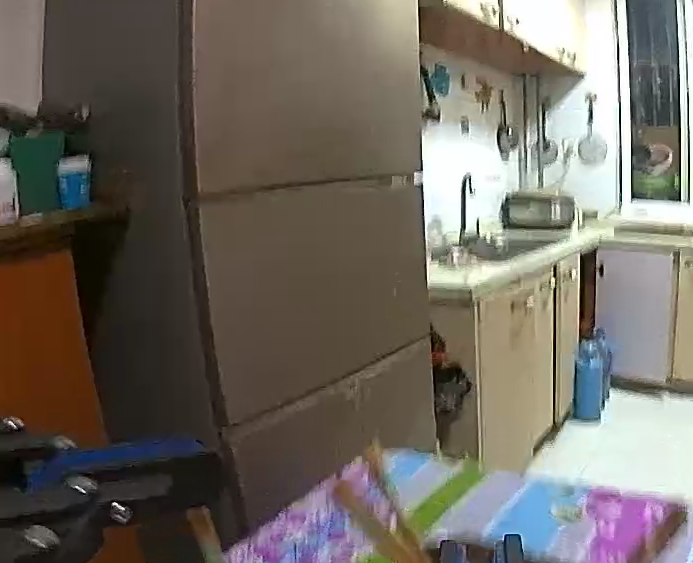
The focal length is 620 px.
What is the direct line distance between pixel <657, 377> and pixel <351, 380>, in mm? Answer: 2258 millimeters
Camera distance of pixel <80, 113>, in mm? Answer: 1050 millimeters
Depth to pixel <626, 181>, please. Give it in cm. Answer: 317.5 centimeters
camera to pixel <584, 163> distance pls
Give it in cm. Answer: 320.4 centimeters
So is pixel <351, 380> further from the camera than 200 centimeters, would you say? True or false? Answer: false
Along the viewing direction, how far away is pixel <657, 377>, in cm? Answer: 276.1 centimeters
